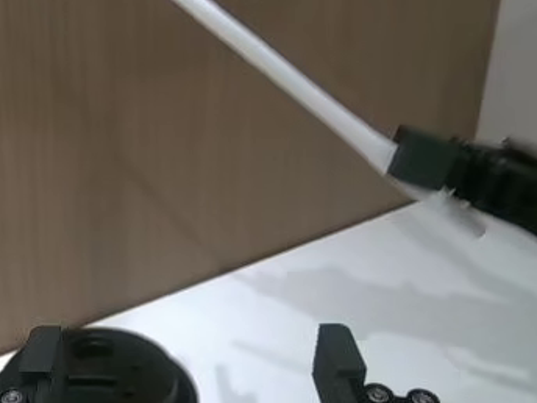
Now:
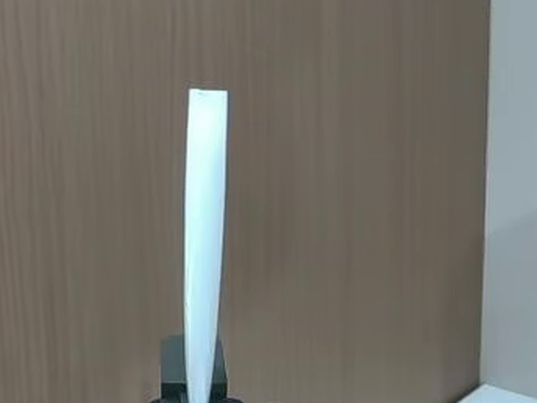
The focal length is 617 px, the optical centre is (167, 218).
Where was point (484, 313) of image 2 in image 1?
[483, 110]
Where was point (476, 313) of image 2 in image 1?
[475, 109]
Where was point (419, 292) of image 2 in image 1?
[417, 74]
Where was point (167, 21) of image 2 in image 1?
out of view
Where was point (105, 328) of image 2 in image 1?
[104, 39]
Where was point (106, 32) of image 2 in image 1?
out of view
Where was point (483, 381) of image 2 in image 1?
hidden
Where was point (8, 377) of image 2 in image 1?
[15, 65]
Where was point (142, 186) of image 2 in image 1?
out of view
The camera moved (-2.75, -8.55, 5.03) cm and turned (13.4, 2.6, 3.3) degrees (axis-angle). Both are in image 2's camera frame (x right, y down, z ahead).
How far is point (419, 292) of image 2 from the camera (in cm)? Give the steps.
In image 1: (417, 74)
Lens distortion: small
With the camera's turn undone = (417, 74) rotated by (-13.4, -2.6, -3.3) degrees = (374, 209)
Parallax in y = 209 - 292 = -83 px
Pixels from centre = 209 - 218 = -9 px
Depth = (focal length · move down - pixels from centre · move ahead) / parallax = (617 · (-8.55) - (-9) · 5.03) / (-83) = (-5275.35 - (-45.27)) / (-83) = -5230.08 / (-83) = 63.0 cm
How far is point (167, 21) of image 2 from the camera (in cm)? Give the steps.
In image 1: out of view, so can't triangulate
Depth ≈ 37.8 cm
